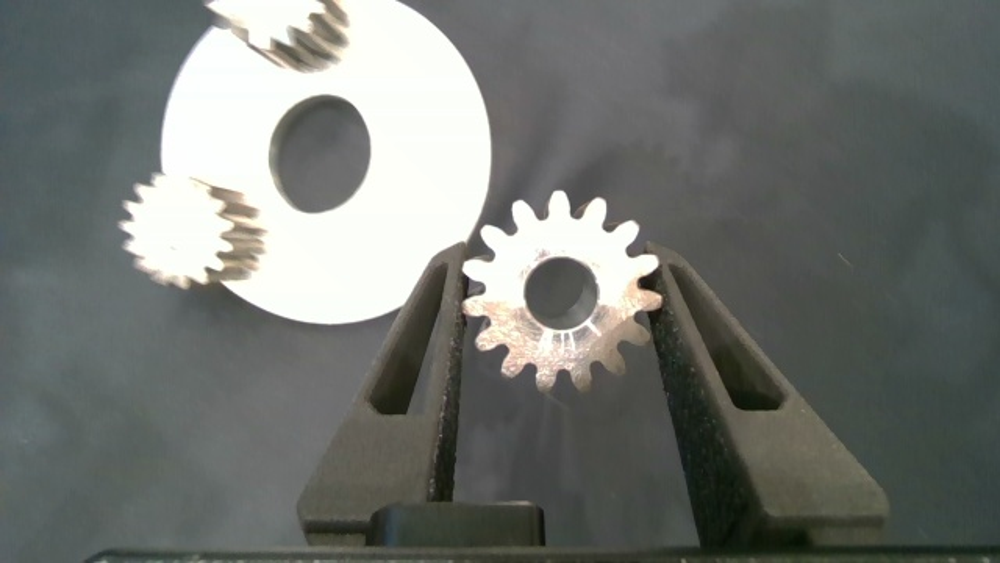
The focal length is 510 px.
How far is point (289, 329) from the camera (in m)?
0.220
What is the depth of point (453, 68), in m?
0.195
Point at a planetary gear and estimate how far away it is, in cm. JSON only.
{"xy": [292, 30], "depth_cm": 18.6}
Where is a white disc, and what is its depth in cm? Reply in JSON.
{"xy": [349, 255], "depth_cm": 20.3}
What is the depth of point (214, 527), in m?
0.228
